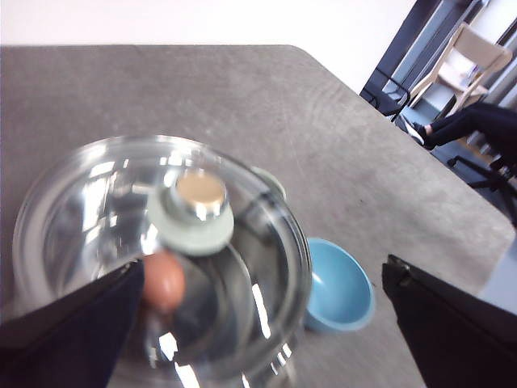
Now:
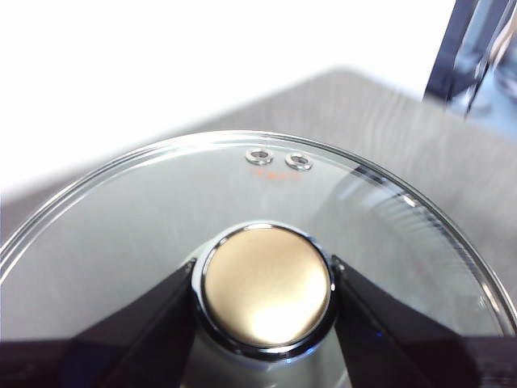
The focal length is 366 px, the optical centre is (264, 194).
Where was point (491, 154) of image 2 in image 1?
[401, 151]
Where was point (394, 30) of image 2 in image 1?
[346, 34]
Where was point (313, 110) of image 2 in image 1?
[265, 73]
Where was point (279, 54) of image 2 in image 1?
[246, 11]
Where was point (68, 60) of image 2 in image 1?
out of view
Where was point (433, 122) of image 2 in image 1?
[362, 115]
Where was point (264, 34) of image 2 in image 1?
out of view
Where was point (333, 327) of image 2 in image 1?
on the gripper
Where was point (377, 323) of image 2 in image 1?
on the gripper
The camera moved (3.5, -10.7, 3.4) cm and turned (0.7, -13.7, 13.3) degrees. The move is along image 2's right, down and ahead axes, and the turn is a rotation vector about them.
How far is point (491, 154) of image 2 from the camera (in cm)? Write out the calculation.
Match in image 1: (401, 151)
Lens distortion: small
Corrected for the turn = (401, 151) rotated by (-0.7, 13.7, -13.3) degrees = (496, 105)
Shift in y = 105 - 154 = -49 px
Pixels from centre = 105 - 194 = -89 px
Depth = (focal length × move down - pixels from centre × move ahead) / shift = (366 × (-10.7) - (-89) × 3.4) / (-49) = (-3916.2 - (-302.6)) / (-49) = -3613.6 / (-49) = 73.7 cm
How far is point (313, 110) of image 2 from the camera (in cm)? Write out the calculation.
Match in image 1: (265, 73)
Lens distortion: small
Corrected for the turn = (265, 73) rotated by (-0.7, 13.7, -13.3) degrees = (325, 68)
Shift in y = 68 - 110 = -42 px
Pixels from centre = 68 - 194 = -126 px
Depth = (focal length × move down - pixels from centre × move ahead) / shift = (366 × (-10.7) - (-126) × 3.4) / (-42) = (-3916.2 - (-428.4)) / (-42) = -3487.8 / (-42) = 83.0 cm
